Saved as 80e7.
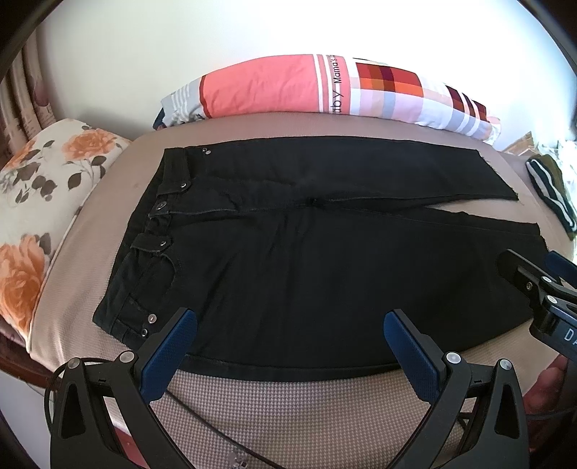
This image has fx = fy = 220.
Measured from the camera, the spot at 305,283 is 9 inches away.
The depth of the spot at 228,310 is 8 inches.
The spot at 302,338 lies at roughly 8 inches from the camera.
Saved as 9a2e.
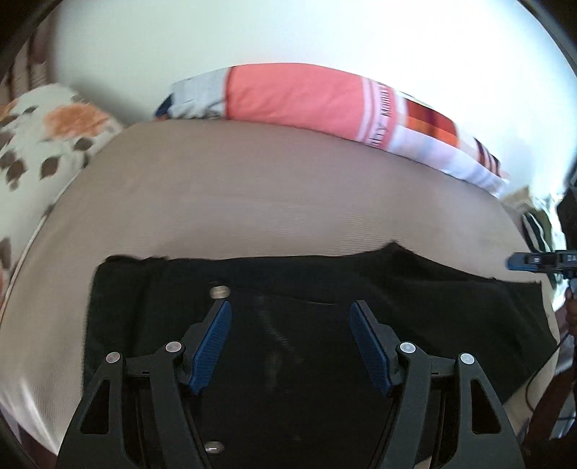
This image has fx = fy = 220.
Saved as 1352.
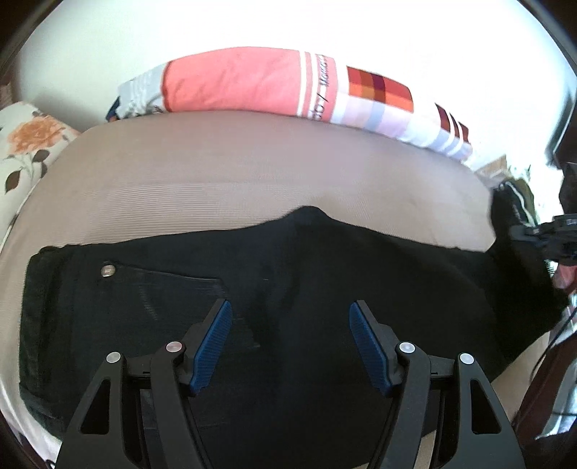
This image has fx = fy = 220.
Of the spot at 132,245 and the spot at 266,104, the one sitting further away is the spot at 266,104.
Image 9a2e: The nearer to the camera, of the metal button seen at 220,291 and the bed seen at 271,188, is the metal button.
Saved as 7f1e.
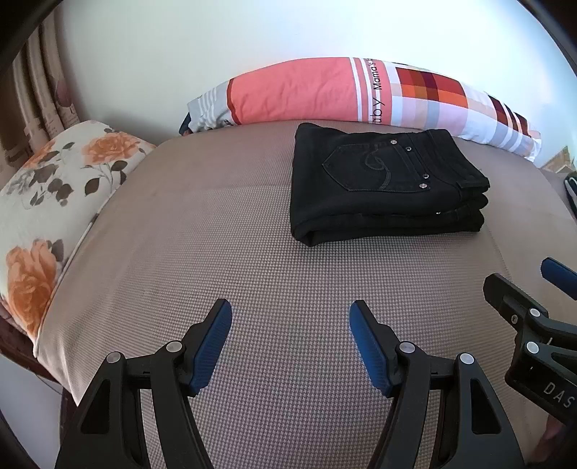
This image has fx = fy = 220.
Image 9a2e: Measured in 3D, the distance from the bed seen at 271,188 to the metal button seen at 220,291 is 7 inches.
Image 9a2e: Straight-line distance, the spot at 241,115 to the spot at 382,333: 19 inches.
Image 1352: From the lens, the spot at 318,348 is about 6 inches away.
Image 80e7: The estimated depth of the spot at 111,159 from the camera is 17 inches.
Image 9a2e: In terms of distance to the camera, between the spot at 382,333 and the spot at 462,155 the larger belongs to the spot at 462,155.
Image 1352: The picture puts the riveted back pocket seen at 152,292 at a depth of 5 inches.
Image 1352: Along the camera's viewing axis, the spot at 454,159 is 21 inches out.
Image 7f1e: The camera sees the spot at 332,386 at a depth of 6 inches.
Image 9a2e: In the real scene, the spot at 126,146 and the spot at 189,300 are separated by 15 inches, point to point.
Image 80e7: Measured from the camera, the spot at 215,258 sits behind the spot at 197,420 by 4 inches.
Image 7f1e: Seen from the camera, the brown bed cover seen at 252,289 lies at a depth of 8 inches.
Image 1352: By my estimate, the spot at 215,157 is 12 inches from the camera.
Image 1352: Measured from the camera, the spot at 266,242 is 8 inches away.
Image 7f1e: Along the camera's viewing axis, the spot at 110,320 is 8 inches out.
